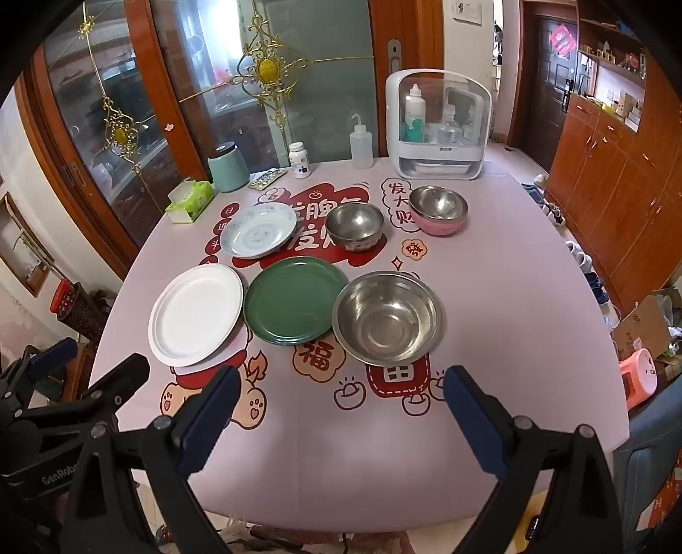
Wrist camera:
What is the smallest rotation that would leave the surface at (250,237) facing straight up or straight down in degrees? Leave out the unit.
1

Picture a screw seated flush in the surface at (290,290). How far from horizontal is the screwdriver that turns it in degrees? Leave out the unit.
84

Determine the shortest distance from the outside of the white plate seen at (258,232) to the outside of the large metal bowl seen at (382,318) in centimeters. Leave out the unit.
20.7

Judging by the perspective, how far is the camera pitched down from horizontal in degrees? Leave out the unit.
51

